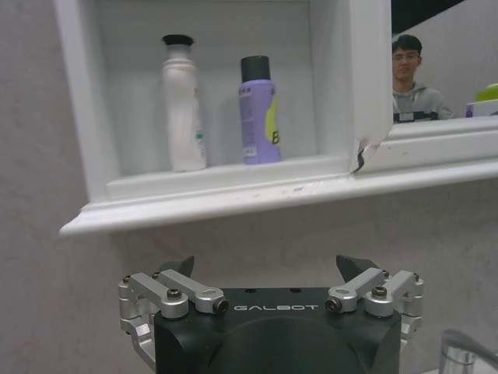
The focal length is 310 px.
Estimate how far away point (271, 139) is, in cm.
34.0
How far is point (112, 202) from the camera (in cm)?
28.7
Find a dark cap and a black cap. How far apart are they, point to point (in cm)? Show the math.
Dark cap: pixel (255, 68), depth: about 33.6 cm
Black cap: pixel (178, 40), depth: about 31.6 cm
Offset across the image: about 8.4 cm
Depth offset = 33.6 - 31.6 = 2.0 cm
Straight-line distance = sqrt(offset across the image^2 + depth offset^2) = sqrt(8.4^2 + 2.0^2) = 8.6 cm
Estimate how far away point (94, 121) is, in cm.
28.1
